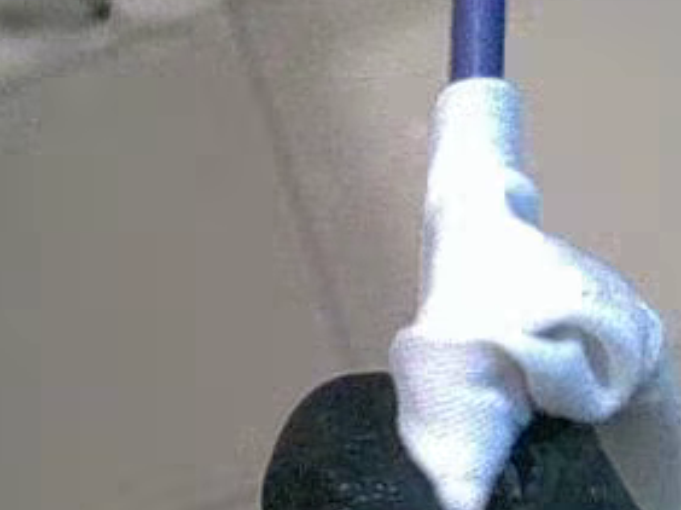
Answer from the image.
If I drew a straight line from the surface at <609, 421> to the surface at <213, 25>, how long would it be?
=> 1.078 m
what is the distance from camera to the surface at <109, 44> minus the distance to the surface at <305, 416>
=> 1.036 m
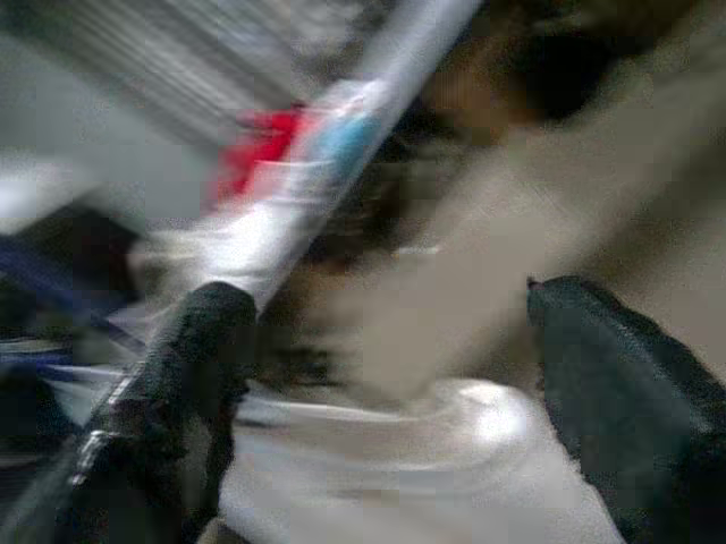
If I drew a straight line from the surface at <543, 317> to the surface at <599, 404>, how long would it be?
=> 0.022 m
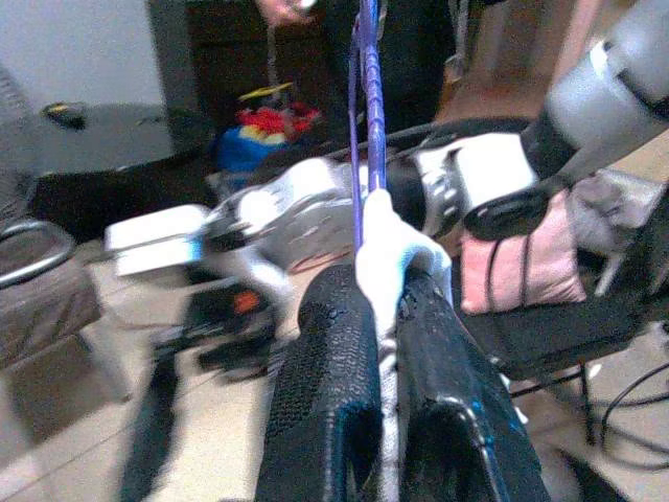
If I drew a straight line from the surface at <451, 199> to the surface at <589, 329>, how long would it be?
=> 0.769 m
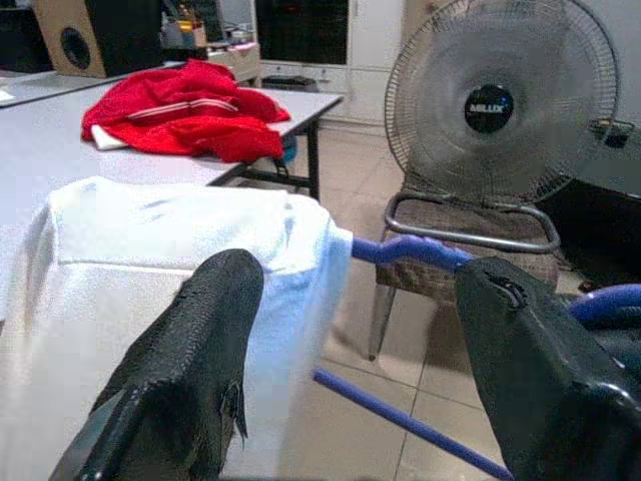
If I drew a straight line from the surface at <502, 421> to the surface at <442, 128>, how long would it be?
=> 0.936 m
